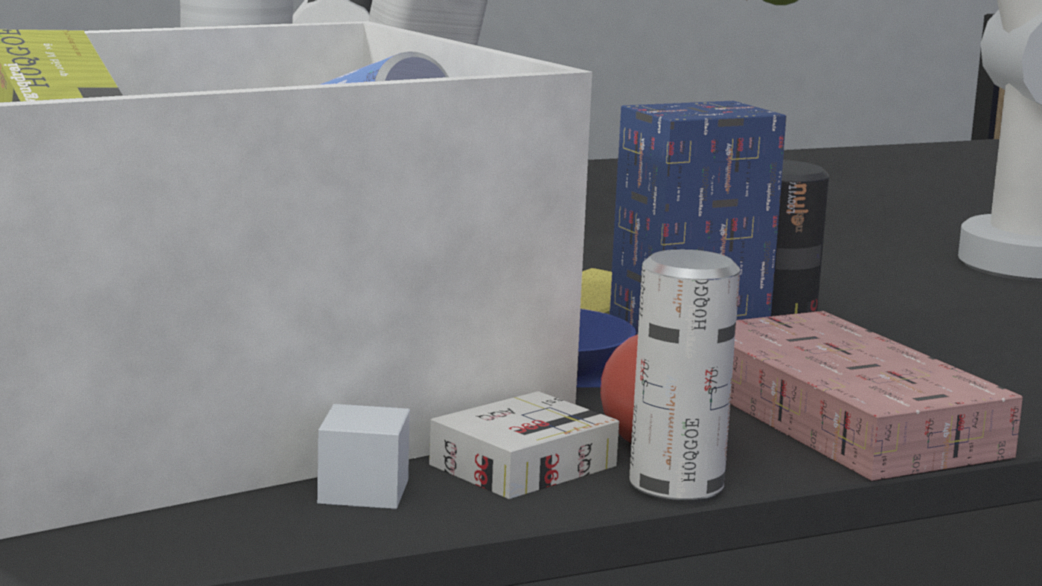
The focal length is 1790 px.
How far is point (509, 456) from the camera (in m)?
0.981
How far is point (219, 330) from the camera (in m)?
0.949
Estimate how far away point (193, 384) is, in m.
0.948
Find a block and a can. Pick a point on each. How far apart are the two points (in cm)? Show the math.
Block: pixel (363, 456), depth ≈ 96.1 cm
Can: pixel (684, 375), depth ≈ 96.8 cm
Difference in the image plane ≈ 17.8 cm
Depth difference = 96.8 − 96.1 = 0.7 cm
Total distance = √(difference in the image plane² + depth difference²) = √(17.8² + 0.7²) = 17.8 cm
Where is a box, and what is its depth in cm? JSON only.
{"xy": [868, 397], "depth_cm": 105.9}
